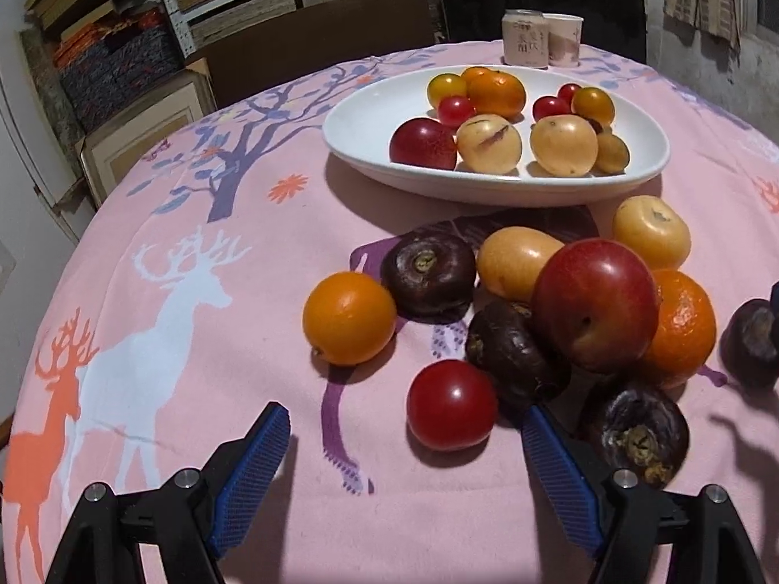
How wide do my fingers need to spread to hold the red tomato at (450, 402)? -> 29 mm
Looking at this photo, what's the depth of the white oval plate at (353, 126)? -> 242 mm
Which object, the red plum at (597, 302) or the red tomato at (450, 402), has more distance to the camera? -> the red tomato
